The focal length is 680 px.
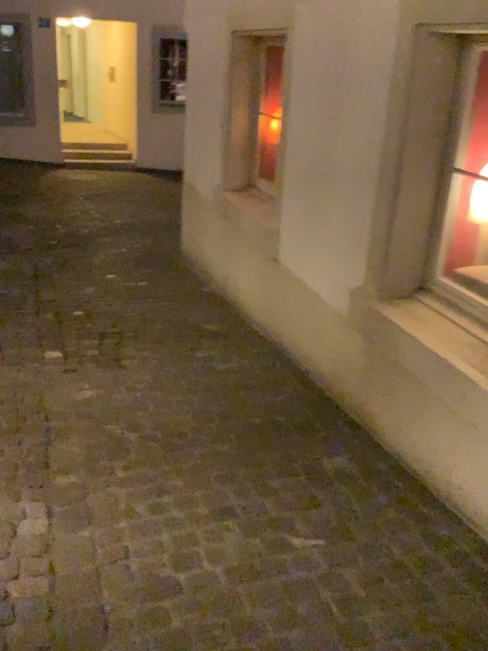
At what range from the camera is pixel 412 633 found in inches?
68.5

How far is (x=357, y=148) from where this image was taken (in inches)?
113

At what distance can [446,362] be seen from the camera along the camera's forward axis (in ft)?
7.42

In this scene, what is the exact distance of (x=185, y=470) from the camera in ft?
8.36

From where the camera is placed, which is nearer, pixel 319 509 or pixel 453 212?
pixel 319 509

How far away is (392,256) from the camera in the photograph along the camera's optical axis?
2719 millimetres

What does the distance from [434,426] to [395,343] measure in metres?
0.36

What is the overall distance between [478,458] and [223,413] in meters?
1.22

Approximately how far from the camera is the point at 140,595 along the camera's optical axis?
74.4 inches

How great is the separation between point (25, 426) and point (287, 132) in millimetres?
2001

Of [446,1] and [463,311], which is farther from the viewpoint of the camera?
[463,311]

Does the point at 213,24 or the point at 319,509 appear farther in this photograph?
the point at 213,24

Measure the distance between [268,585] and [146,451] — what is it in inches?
36.6

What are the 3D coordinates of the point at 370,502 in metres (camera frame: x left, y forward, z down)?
(-0.43, 2.33, 0.61)

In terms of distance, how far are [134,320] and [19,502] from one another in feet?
6.94

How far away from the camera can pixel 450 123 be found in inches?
101

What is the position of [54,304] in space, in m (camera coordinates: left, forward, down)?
(1.29, 4.65, -0.14)

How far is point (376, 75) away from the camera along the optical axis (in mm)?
2657

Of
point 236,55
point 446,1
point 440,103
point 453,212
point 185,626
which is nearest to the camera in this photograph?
point 185,626

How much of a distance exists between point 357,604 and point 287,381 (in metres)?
1.63

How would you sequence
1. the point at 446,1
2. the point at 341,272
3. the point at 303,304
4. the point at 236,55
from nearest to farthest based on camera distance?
the point at 446,1
the point at 341,272
the point at 303,304
the point at 236,55

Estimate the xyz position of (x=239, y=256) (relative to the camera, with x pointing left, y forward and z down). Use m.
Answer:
(0.03, 4.50, -0.45)

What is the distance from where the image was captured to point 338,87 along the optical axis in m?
3.00
